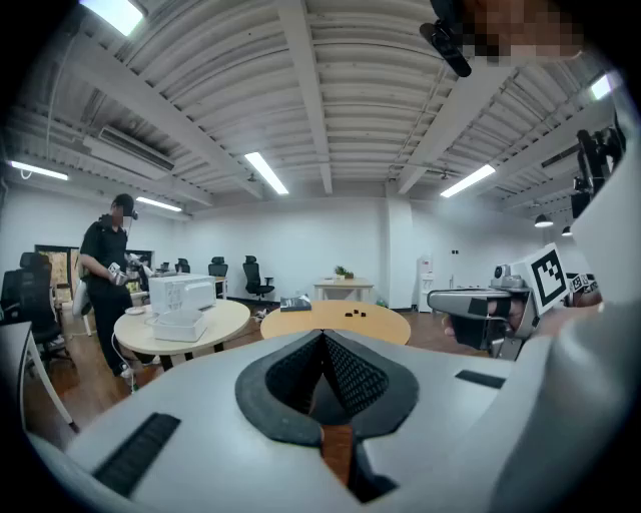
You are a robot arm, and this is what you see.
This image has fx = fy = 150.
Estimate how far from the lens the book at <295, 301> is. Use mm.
1289 mm
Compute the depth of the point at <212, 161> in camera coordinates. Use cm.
187.3 cm
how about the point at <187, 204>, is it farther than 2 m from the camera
yes
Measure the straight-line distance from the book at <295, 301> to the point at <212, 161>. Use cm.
251.3 cm
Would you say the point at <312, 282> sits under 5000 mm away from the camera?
yes
